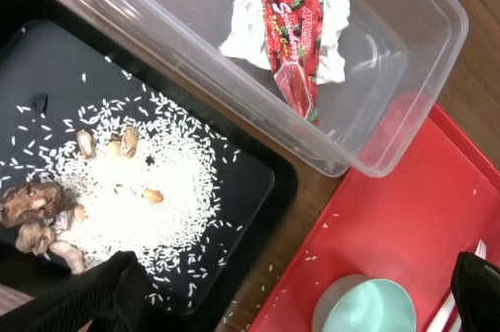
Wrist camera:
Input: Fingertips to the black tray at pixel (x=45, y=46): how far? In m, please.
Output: Around 0.285 meters to the black tray.
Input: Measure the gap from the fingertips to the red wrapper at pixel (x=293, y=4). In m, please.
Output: Approximately 0.257 meters.
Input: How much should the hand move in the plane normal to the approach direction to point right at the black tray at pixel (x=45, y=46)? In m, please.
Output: The gripper should go 0.203 meters to the left and 0.038 meters up.
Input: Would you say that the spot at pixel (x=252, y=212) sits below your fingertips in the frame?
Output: No.
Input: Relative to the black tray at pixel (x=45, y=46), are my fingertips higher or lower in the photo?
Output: In the photo, the fingertips appear lower than the black tray at pixel (x=45, y=46).
